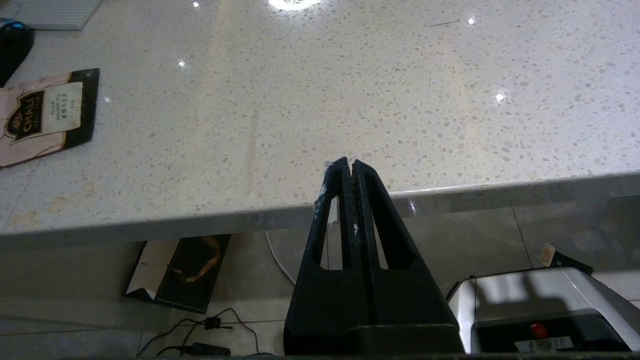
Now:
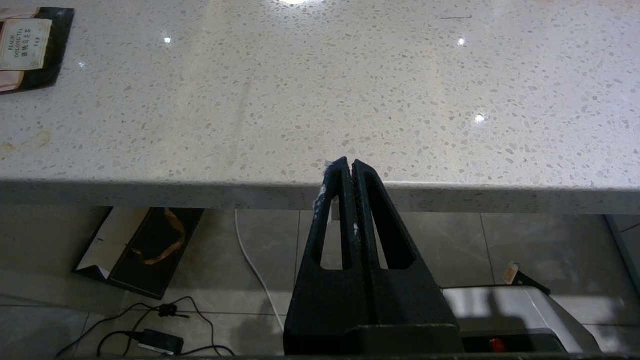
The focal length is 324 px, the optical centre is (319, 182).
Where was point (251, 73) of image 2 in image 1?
[257, 106]
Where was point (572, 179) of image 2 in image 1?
[569, 170]
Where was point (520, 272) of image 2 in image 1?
[557, 252]
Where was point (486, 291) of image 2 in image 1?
[520, 276]
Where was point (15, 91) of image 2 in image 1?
[61, 150]
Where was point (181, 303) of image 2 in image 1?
[224, 315]
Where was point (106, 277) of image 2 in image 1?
[153, 297]
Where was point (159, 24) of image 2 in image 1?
[172, 71]
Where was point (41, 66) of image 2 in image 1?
[78, 125]
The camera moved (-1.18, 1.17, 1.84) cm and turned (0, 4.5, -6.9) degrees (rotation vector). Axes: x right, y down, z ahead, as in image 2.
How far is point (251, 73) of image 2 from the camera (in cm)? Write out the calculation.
In image 1: (257, 106)
Lens distortion: small
With the camera's turn undone = (257, 106) rotated by (0, -4.5, 6.9) degrees = (240, 96)
Parallax in y = 96 - 73 = 23 px
Pixels from centre = 96 - 182 = -86 px
Depth = (focal length * move down - pixels from centre * move ahead) / parallax = (324 * 1.17 - (-86) * 1.84) / 23 = (379.08 - (-158.24)) / 23 = 537.32 / 23 = 23.4 cm
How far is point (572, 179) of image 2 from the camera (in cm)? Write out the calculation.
In image 1: (569, 170)
Lens distortion: small
With the camera's turn undone = (569, 170) rotated by (0, -4.5, 6.9) degrees = (530, 198)
Parallax in x = 530 - 572 = -42 px
Pixels from centre = 530 - 319 = 211 px
Depth = (focal length * move right - pixels from centre * move ahead) / parallax = (324 * (-1.18) - 211 * 1.84) / (-42) = (-382.32 - 388.24) / (-42) = -770.56 / (-42) = 18.3 cm
